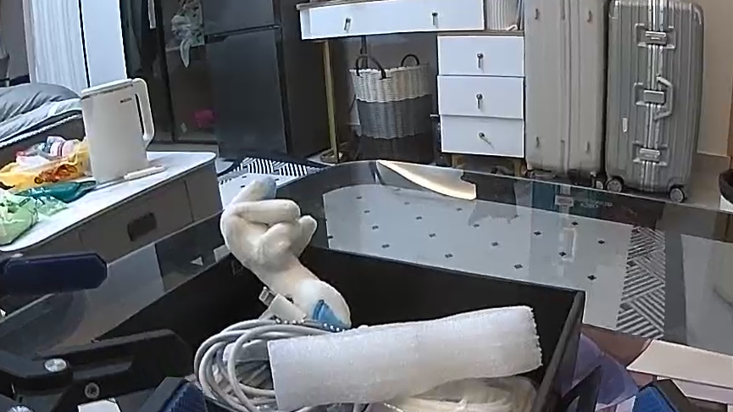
Depth from the camera, the foam roll as reference: is the white kettle farther or closer?
farther
which direction does the white kettle need to be dragged to reach the foam roll, right or left?
right
Ignoring left and right, is the white kettle up or down from the foam roll in the picture?
up
Do you think the foam roll is too wide for the gripper fingers if they open to 4cm? (Y/N)
N
